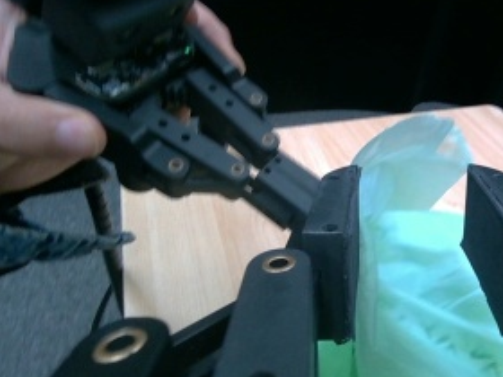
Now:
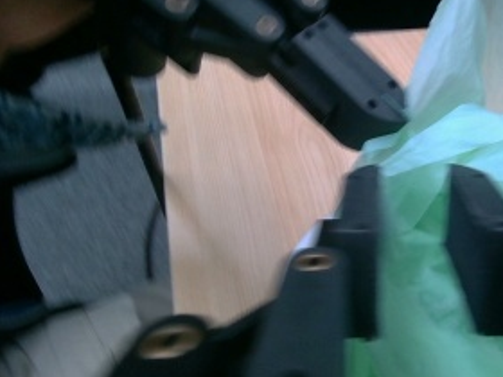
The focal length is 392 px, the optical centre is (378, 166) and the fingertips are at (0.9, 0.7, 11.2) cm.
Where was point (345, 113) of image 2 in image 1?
[298, 222]
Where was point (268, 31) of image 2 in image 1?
[239, 173]
